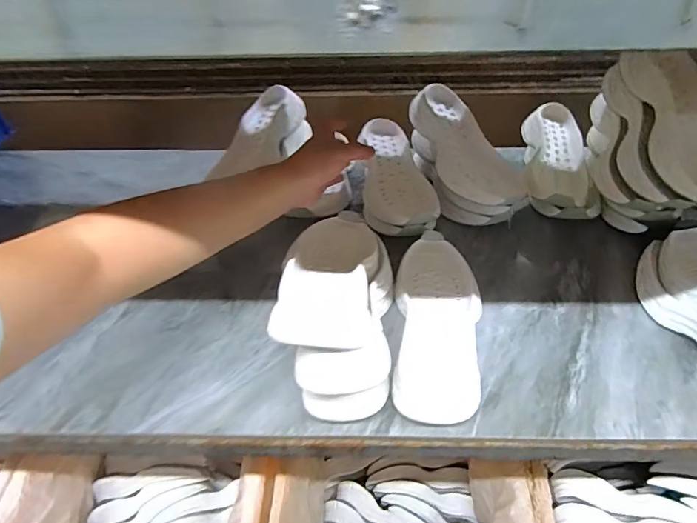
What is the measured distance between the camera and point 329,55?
19.5 centimetres

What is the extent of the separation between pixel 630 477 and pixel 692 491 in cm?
8.8

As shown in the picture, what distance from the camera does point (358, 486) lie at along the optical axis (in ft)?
3.477

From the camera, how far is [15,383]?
0.515m

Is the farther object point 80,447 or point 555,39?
point 80,447

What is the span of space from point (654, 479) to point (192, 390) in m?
0.762

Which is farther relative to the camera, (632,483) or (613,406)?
(632,483)

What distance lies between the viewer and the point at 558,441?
0.413 meters

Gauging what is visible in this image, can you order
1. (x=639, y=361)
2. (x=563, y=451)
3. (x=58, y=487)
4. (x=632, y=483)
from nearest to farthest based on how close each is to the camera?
1. (x=563, y=451)
2. (x=639, y=361)
3. (x=632, y=483)
4. (x=58, y=487)

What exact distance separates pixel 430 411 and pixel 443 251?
233mm

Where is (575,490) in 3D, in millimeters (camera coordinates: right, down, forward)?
(409, 411, 747)

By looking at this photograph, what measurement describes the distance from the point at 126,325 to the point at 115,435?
15.0cm

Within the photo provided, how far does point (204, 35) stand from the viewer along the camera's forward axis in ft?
0.631

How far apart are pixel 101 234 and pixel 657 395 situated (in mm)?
552

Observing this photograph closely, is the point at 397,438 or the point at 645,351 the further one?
the point at 645,351

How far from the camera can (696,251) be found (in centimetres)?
52.5

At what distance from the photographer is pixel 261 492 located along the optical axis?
0.796 meters

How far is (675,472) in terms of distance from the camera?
0.691 m

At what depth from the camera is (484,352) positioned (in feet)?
1.607

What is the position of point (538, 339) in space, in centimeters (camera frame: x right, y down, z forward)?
(22.8, 9.3, 50.0)

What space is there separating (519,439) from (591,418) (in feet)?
0.252

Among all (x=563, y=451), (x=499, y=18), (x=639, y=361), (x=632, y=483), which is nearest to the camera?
(x=499, y=18)

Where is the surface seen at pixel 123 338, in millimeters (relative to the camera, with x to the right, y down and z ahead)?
(-275, 94, 553)
